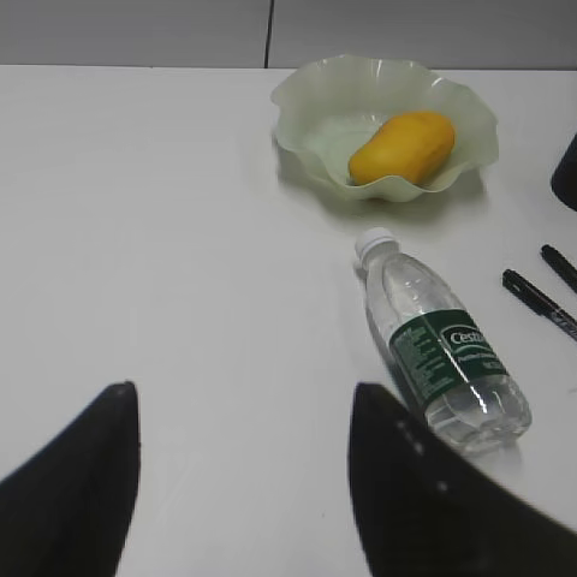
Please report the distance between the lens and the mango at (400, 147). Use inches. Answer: around 20.4in
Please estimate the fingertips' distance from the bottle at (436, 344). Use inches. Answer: around 11.3in
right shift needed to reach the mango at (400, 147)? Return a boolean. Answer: true
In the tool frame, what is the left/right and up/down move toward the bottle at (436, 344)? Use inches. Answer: 5.0in to the right; 4.1in down
